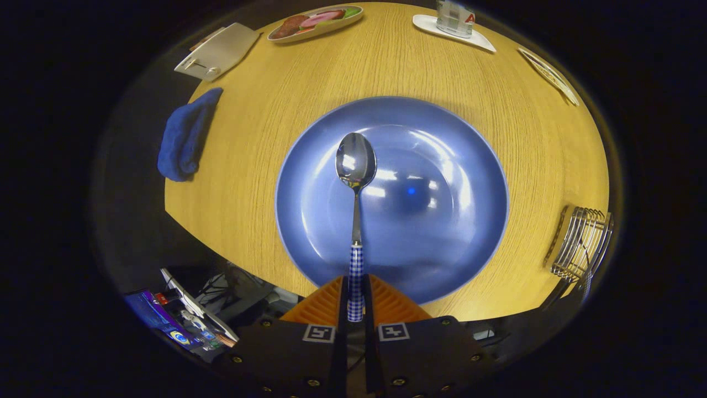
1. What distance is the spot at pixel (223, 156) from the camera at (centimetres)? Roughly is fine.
21
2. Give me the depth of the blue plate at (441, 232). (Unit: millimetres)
151
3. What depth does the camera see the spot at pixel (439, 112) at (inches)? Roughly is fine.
5
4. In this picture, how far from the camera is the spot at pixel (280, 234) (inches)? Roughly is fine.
6
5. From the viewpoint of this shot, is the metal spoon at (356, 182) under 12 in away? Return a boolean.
True
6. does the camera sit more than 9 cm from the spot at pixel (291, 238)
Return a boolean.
True
